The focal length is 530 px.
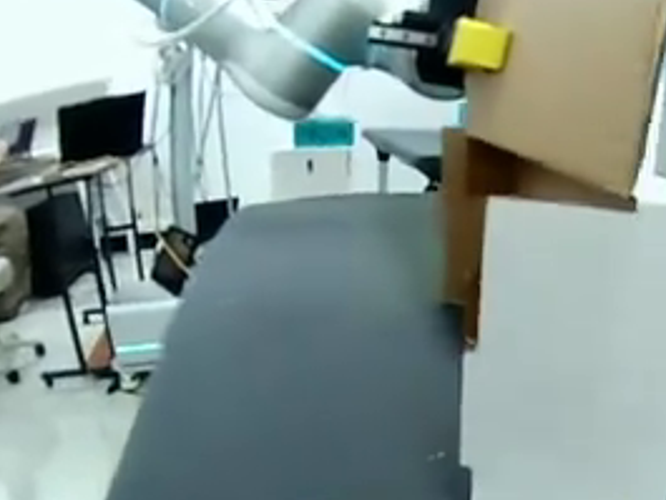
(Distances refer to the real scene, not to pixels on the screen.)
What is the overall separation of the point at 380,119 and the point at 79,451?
236.1cm

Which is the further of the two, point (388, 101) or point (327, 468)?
point (388, 101)

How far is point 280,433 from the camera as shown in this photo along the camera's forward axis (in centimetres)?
25.9

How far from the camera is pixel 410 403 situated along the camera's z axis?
277 mm

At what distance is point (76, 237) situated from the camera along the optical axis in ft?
8.27

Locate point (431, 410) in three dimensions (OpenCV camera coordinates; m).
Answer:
(0.051, 0.086, 0.270)

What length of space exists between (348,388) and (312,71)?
1.163 feet

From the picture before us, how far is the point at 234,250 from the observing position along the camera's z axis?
0.58 meters

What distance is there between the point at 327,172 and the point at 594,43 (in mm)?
2770

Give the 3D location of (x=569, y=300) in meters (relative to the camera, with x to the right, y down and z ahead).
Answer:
(0.066, 0.014, 0.136)

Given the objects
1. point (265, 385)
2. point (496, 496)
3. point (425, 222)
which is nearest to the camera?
point (496, 496)

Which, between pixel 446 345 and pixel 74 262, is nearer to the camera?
pixel 446 345

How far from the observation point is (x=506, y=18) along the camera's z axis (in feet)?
0.84

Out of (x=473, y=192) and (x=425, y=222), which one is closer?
(x=473, y=192)

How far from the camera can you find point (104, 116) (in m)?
1.82

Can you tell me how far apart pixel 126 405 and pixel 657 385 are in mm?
1778

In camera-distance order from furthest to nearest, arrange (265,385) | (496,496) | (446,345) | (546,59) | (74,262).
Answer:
(74,262) → (446,345) → (265,385) → (546,59) → (496,496)

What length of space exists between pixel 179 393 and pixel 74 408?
1.65m

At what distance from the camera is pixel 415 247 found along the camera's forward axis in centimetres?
56.1

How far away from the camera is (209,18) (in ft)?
1.79

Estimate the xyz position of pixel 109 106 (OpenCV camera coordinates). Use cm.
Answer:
(-87.6, -54.1, 181.8)

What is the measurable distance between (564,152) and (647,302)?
0.06 meters

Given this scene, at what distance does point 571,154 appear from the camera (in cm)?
16.1
